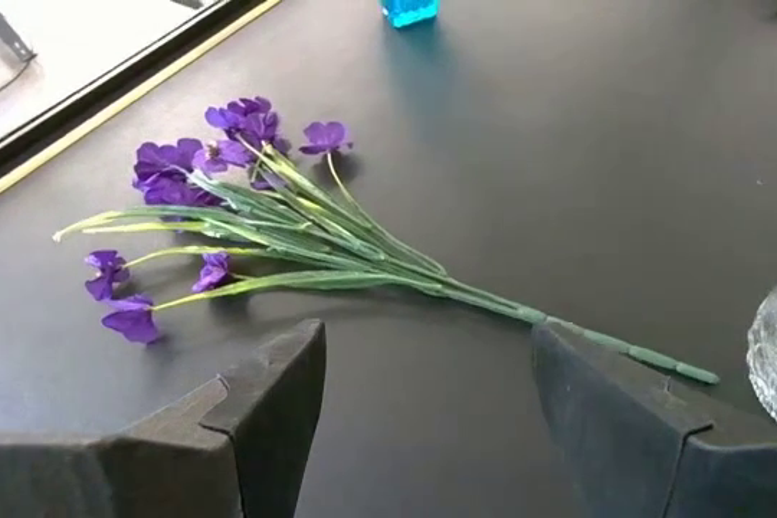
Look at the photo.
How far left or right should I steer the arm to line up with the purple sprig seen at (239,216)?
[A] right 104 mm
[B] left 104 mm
B
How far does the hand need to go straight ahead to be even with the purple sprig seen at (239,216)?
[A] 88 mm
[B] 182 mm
B
